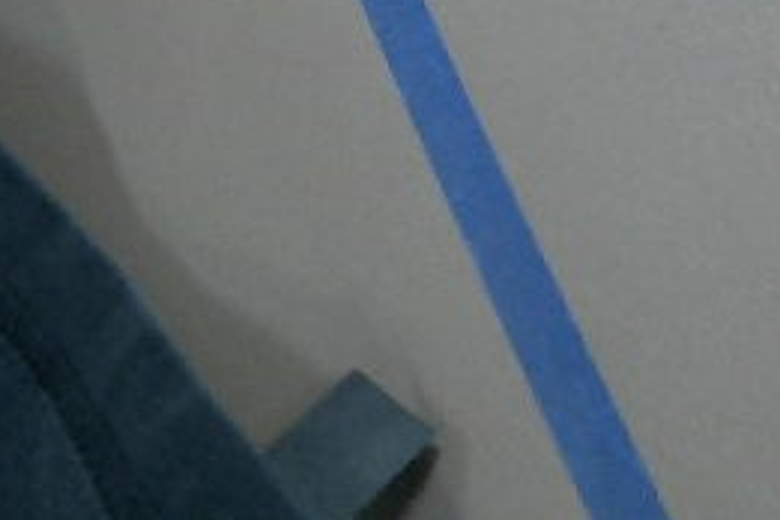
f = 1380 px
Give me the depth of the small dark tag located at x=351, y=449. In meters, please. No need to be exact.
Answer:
around 0.20m
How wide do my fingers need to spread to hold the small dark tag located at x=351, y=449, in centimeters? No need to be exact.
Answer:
around 2cm
